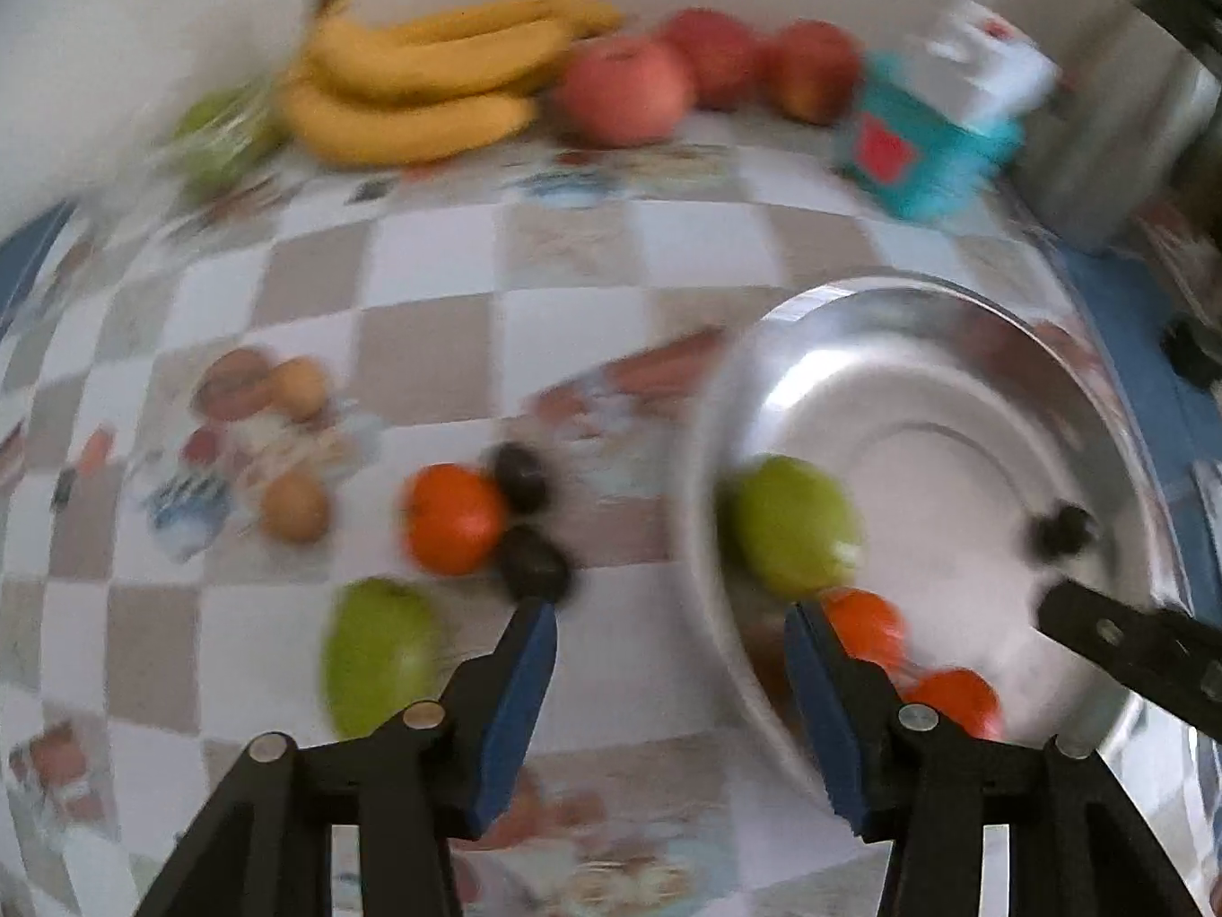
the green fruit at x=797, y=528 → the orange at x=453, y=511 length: 10.5 centimetres.
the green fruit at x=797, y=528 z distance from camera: 16.6 centimetres.
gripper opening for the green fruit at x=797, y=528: 3.9 centimetres.
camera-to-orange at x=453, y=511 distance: 15.7 centimetres.
